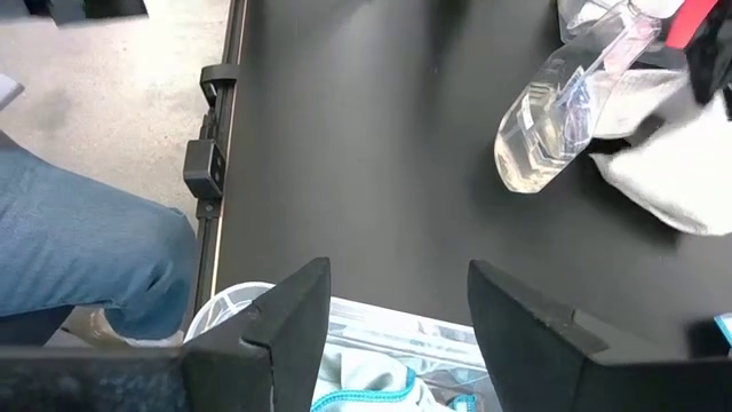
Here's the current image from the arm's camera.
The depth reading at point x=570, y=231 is 43.1 cm.
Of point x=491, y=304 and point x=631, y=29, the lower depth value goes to point x=491, y=304.
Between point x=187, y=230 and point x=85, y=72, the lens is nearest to point x=187, y=230.
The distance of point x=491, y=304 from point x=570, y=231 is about 40.0 cm.
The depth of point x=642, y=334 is 38.6 cm.
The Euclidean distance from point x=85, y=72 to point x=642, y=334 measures 196.0 cm.
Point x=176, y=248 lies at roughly 66.3 cm from the camera.
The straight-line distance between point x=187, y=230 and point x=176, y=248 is 4.4 cm.
